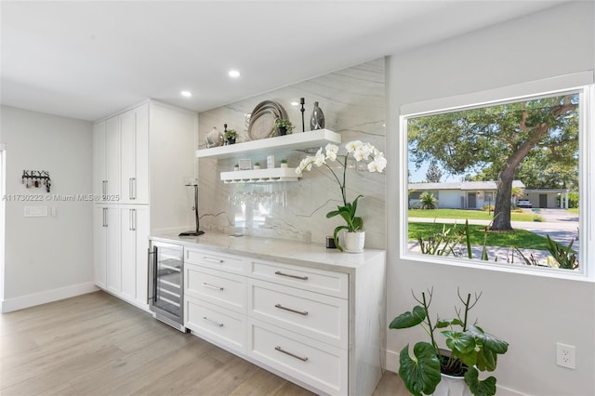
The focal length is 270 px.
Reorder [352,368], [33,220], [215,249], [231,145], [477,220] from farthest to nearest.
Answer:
[33,220] > [231,145] > [215,249] > [477,220] > [352,368]

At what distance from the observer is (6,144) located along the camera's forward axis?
325 centimetres

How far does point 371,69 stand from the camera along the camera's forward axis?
2215 millimetres

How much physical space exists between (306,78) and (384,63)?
72cm

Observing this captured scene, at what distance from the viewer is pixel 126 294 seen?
333 cm

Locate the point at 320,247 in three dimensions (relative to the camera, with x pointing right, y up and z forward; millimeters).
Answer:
(192, -418, 2307)

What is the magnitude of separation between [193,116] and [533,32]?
10.8 ft

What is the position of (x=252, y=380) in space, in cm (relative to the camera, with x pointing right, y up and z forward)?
(-33, -132, 199)

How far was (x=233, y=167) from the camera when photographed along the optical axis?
3.15 m

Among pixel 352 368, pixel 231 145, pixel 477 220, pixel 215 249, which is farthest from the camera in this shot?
pixel 231 145

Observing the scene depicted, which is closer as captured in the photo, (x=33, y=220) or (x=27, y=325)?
(x=27, y=325)

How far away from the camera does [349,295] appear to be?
1.66m

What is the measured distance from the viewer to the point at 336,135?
2283 mm

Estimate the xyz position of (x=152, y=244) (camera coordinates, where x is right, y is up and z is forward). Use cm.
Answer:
(-158, -50, 298)

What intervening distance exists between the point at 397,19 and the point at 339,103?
2.56ft

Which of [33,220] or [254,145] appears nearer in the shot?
[254,145]

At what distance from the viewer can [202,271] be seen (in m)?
2.45

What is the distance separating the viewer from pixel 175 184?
10.7 ft

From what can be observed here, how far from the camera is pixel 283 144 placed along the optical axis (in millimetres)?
2377

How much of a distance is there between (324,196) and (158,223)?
1954 millimetres

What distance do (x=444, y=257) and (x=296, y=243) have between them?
4.01 feet

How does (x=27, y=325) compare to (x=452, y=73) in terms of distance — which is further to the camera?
(x=27, y=325)

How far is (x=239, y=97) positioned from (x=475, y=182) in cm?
240
